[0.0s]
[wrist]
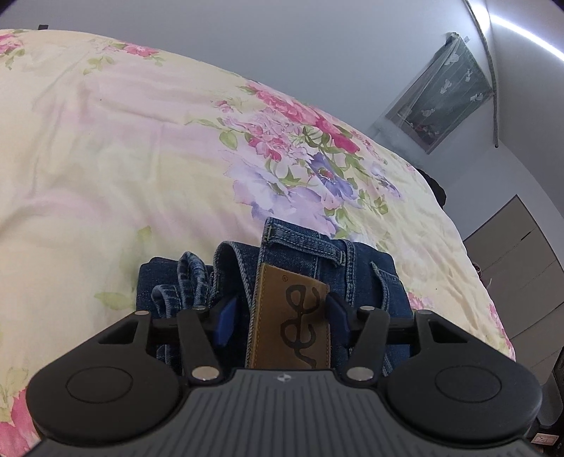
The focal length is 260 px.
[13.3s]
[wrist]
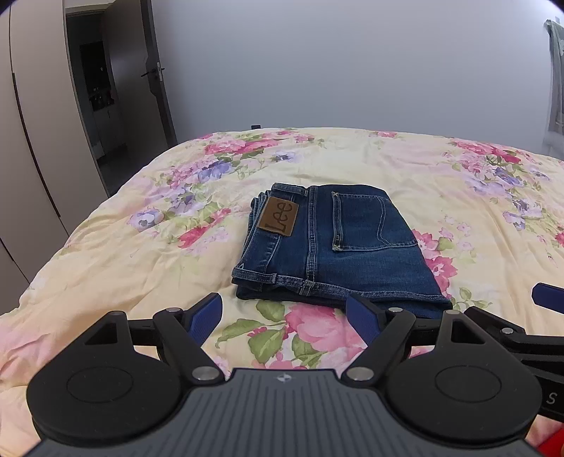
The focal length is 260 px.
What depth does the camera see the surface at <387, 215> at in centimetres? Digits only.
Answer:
41.6
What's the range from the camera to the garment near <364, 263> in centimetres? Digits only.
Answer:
31.7
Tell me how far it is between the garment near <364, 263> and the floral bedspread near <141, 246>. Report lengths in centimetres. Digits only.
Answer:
36.9
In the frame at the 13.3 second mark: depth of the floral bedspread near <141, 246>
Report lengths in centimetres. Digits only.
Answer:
42.1
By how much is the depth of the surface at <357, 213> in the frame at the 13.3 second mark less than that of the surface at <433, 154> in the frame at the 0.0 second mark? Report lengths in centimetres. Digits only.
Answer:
188.4
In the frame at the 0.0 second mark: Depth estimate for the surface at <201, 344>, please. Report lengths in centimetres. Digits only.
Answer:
7.4
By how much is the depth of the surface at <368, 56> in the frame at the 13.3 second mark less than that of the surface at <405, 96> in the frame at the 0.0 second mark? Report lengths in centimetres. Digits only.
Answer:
28.6
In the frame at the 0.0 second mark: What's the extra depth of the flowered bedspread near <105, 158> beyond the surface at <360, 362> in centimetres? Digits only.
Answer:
12.5
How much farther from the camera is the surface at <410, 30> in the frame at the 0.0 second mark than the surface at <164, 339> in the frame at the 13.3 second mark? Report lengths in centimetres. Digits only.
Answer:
116.6
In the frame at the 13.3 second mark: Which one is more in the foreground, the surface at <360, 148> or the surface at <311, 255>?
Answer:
surface at <311, 255>
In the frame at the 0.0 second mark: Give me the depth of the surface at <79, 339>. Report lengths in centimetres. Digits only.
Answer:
11.2
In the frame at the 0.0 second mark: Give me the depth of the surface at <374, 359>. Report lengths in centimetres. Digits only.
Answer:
6.5
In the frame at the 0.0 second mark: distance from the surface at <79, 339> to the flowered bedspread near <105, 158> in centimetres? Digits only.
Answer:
15.7
